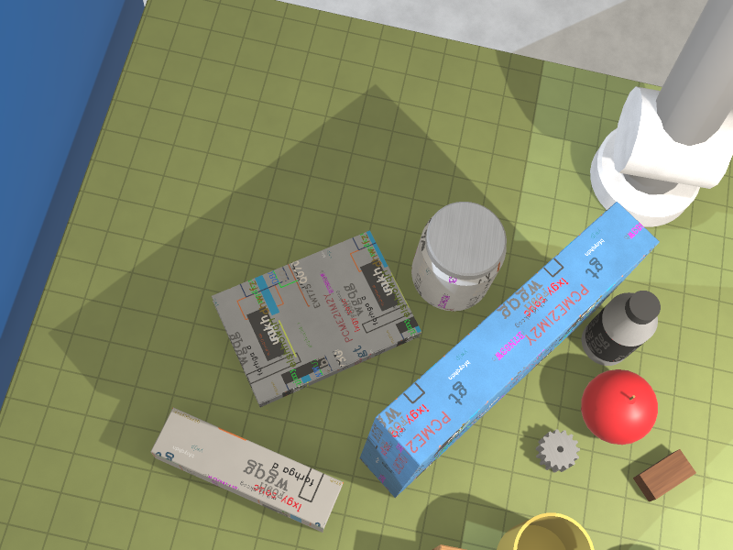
Q1. How far is it from point (224, 278) over to the gear at (557, 451) (centimeters)? No need to be exact.
A1. 39cm

Q2. depth from camera for the box at (503, 348)
Answer in centimeters. No need to be exact.
A2. 80cm

Q3. camera to the bottle at (621, 327) distance pls
Answer in centimeters. No need to be exact.
A3. 92cm

Q4. Need depth of the gear at (557, 451) from the camera. Answer in centimeters. No need to be exact.
A4. 95cm

Q5. The book at (315, 317) to the bottle at (621, 327), how far (centimeters)? No need to be exact.
A5. 31cm

Q6. How far does the camera sit from the book at (315, 317) (centimeters)? No need to be exact.
A6. 99cm

Q7. What's the distance to point (61, 78) from the camera position (centimeters)? No need to be exact.
A7. 100cm

